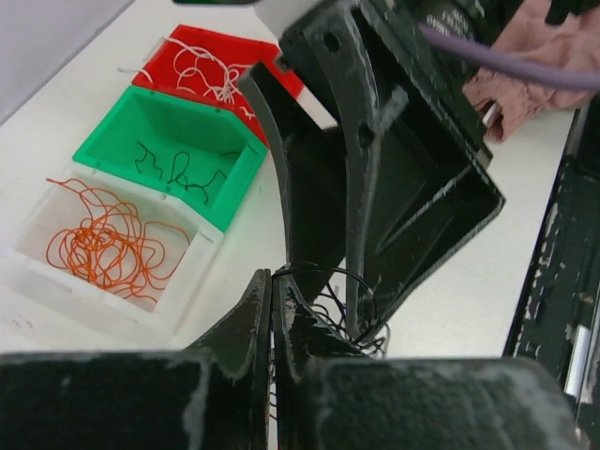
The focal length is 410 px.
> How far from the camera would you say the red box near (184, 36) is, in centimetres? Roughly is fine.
52 centimetres
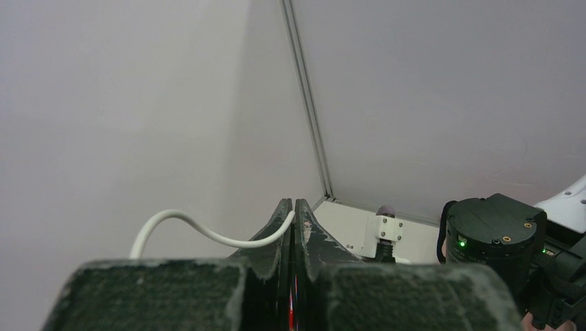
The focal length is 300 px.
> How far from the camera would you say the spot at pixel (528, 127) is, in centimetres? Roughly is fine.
69 centimetres
